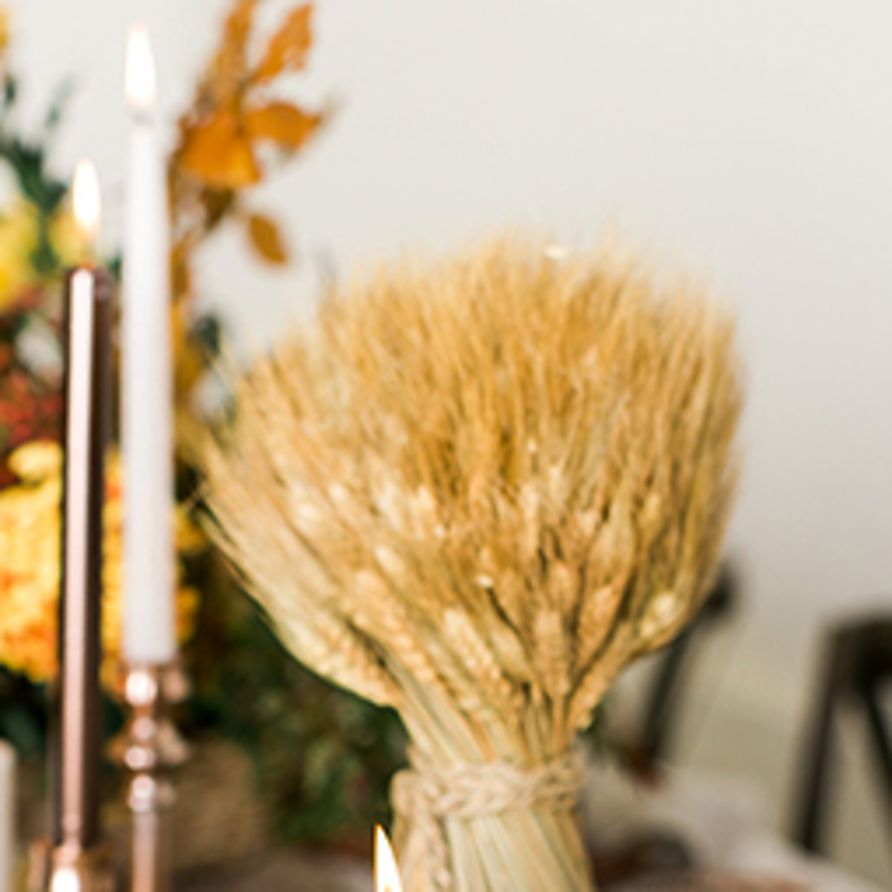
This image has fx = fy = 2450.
**Question:** Give the true size of the white taper candle at pixel (148, 372) along its longest axis. Answer in m. Return JSON.
**Answer:** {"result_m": 0.260}

**Question:** will need to grip the white taper candle at pixel (148, 372), how wide is it
Answer in m. Return JSON.
**Answer:** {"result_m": 0.020}

**Question:** the depth at the white taper candle at pixel (148, 372) (m)? Return JSON.
**Answer:** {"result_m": 1.008}

